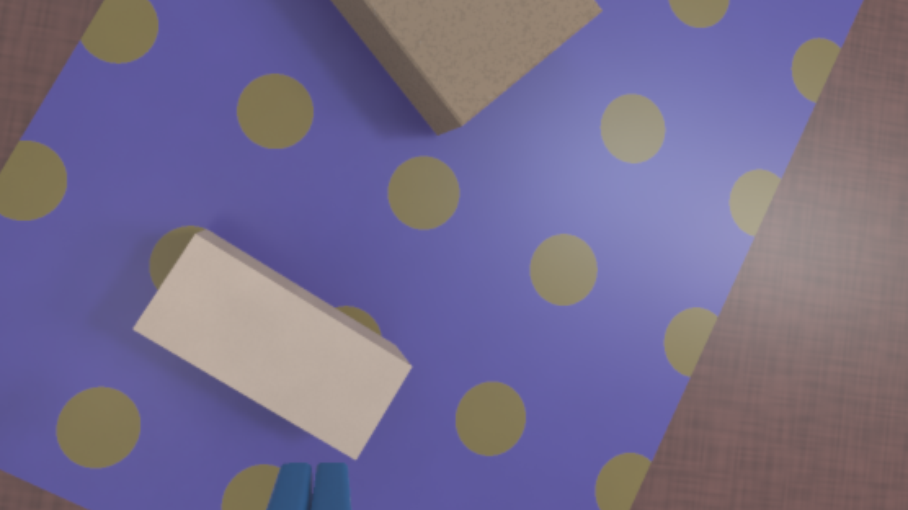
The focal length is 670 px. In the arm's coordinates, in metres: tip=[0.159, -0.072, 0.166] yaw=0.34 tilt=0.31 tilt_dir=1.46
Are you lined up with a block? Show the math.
Block: at (275, 342)
Spot straight below the gripper: (299, 361)
Offset right in the image ≈ -0.007 m
Offset up in the image ≈ 0.005 m
Image right, in the arm's axes = (cos(yaw), sin(yaw)) = (cos(0.34), sin(0.34)) = (0.943, 0.333)
Image up, in the arm's axes = (-sin(yaw), cos(yaw)) = (-0.333, 0.943)
Move = offset right × image right + offset up × image up = -0.007 × (0.943, 0.333) + 0.005 × (-0.333, 0.943) = (-0.008, 0.002) m
Target = tip + move = (0.159, -0.072) + (-0.008, 0.002) = (0.151, -0.070) m
Distance to move = √((-0.008)² + 0.002²) = 0.008 m
Lined up (within 0.02 m)? 0.008 < 0.02, so yes
